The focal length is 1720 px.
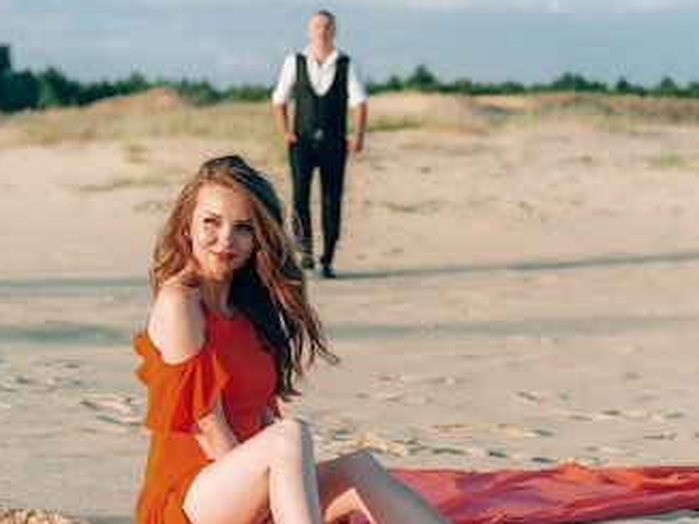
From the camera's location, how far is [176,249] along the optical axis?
4.81 m

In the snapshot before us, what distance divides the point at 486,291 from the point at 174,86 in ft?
91.3

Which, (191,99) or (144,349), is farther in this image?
(191,99)

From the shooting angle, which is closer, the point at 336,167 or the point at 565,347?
the point at 565,347

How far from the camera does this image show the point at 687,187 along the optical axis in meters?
19.2

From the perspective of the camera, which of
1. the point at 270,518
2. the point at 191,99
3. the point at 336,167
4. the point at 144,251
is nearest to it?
the point at 270,518

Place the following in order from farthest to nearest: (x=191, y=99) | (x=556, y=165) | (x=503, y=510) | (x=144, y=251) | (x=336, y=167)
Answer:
(x=191, y=99), (x=556, y=165), (x=144, y=251), (x=336, y=167), (x=503, y=510)

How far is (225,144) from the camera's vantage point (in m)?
23.1

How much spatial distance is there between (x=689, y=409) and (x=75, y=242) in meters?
9.57

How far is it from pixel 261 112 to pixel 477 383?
1925 centimetres

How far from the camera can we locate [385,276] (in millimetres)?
14189

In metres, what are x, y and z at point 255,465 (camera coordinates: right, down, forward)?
(-0.23, 0.51, 4.33)

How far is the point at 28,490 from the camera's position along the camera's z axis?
5.87 m

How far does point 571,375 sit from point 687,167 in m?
11.8

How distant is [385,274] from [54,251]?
333 centimetres

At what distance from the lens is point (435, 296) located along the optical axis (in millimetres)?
12902

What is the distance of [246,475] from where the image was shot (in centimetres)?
437

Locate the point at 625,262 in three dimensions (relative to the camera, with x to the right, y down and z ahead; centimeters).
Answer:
(239, 0, 1485)

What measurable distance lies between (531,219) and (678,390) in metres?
8.84

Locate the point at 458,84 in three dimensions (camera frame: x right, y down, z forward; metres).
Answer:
(2.37, -3.86, 37.34)

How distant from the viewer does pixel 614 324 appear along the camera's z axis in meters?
11.4

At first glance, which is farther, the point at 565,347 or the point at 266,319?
the point at 565,347

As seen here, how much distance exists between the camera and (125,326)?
11204 millimetres
